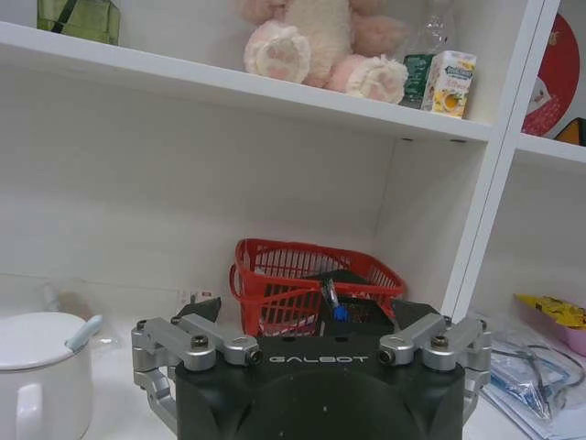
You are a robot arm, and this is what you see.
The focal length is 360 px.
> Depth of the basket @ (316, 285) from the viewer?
47.0 cm
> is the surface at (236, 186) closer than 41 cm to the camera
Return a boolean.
false
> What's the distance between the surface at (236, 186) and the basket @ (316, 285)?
23.6 cm
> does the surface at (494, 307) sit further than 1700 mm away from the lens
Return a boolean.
false
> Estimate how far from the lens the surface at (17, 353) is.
27.0 cm
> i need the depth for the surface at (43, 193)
56.5 cm
